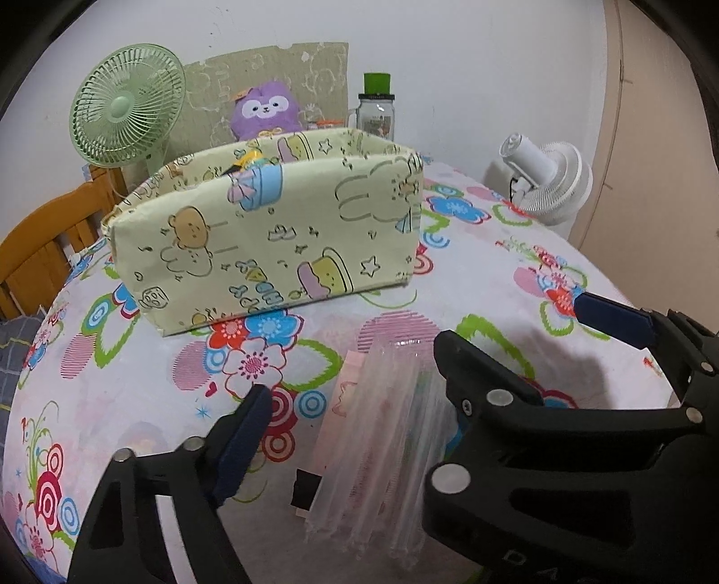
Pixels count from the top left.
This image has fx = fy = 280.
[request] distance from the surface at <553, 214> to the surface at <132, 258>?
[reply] 0.809 m
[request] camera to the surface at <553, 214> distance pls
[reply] 0.566 m
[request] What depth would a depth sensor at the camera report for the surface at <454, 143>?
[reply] 0.635 m
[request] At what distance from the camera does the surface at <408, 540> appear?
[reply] 0.088 m
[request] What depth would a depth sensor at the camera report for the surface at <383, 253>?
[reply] 0.176 m
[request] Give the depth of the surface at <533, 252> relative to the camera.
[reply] 0.252 m
